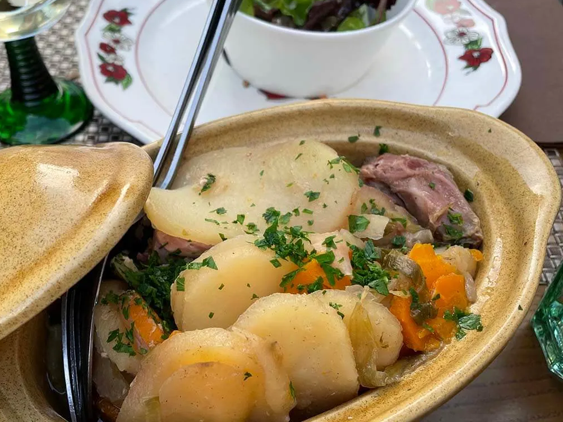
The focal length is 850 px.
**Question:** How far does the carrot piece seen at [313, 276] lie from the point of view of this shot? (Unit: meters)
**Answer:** Approx. 0.335 meters.

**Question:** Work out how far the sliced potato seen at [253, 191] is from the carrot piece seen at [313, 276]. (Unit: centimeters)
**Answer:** Approx. 5.6 centimeters.

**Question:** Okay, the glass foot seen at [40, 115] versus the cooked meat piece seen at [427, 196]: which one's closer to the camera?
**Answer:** The cooked meat piece.

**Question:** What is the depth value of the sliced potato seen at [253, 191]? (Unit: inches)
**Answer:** Approx. 14.7 inches.

